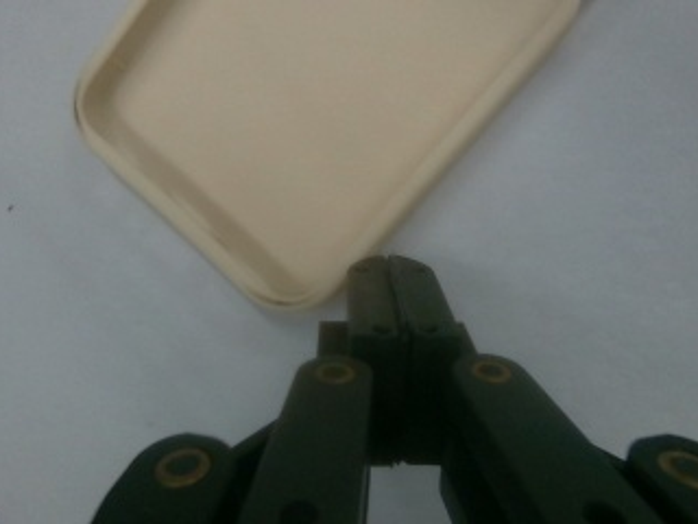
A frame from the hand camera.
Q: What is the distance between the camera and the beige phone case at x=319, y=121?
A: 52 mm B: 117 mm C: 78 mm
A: B
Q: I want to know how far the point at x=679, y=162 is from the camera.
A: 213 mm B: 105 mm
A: B
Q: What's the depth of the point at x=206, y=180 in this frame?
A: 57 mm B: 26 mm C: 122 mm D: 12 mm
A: C
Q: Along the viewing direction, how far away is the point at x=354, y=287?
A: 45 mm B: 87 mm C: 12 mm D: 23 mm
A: B
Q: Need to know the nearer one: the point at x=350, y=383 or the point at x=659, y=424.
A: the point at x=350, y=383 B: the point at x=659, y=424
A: A
